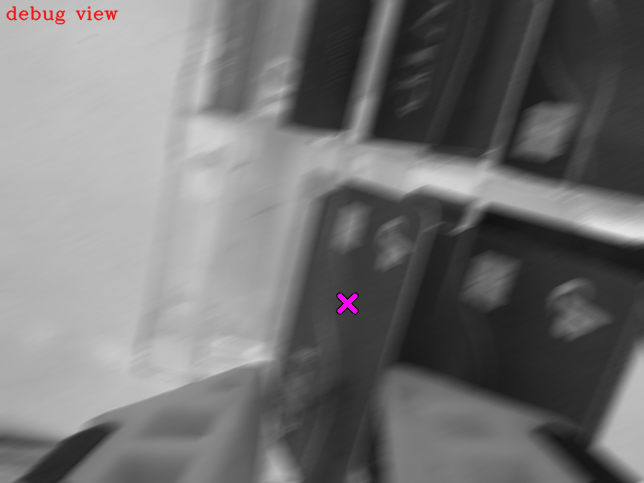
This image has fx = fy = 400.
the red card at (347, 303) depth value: 9.6 cm
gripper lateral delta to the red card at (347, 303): right: 0.5 cm
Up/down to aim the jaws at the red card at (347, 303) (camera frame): up
